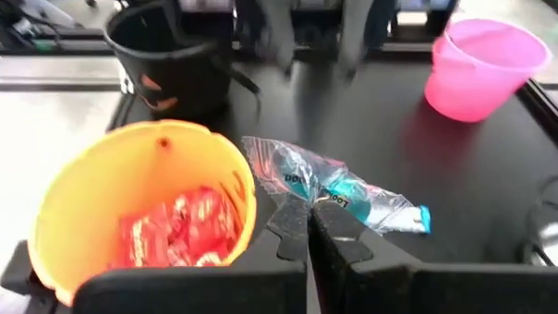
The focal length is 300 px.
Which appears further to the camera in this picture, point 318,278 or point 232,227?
point 232,227

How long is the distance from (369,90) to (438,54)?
12.1 cm

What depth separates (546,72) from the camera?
6.817 ft

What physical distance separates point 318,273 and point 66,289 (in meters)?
0.206

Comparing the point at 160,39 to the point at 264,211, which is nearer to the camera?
the point at 264,211

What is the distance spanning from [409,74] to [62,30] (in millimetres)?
696

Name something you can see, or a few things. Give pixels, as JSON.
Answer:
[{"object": "clear-wrapped teal candy", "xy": [336, 188]}]

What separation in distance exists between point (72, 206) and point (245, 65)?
0.404 m

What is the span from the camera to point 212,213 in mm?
310

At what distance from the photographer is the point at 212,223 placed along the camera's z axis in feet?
1.003

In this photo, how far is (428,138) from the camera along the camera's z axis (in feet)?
1.587

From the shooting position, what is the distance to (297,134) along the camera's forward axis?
1.550 feet

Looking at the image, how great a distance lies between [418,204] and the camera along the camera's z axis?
0.404 metres

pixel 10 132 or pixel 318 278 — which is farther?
pixel 10 132

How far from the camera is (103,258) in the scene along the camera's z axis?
307 mm

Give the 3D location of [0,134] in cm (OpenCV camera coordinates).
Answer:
(-43.5, -3.5, 45.9)

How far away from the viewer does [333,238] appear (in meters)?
0.071

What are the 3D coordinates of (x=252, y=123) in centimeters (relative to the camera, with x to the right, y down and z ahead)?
(-4.2, -5.4, 48.4)
